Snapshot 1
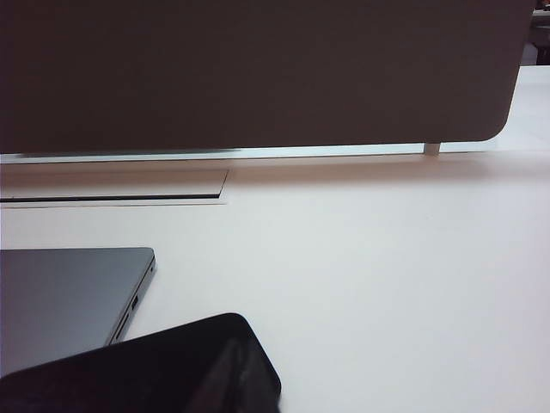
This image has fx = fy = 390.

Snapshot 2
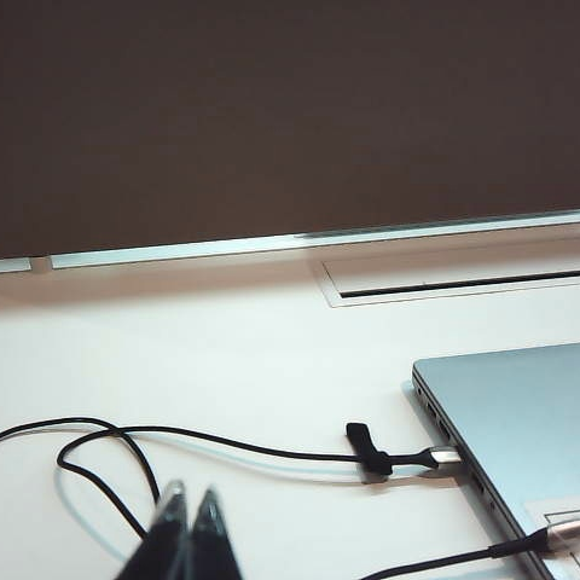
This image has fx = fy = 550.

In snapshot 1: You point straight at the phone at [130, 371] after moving 90 millimetres left and 143 millimetres down.
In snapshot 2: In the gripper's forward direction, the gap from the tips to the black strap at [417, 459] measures 164 millimetres.
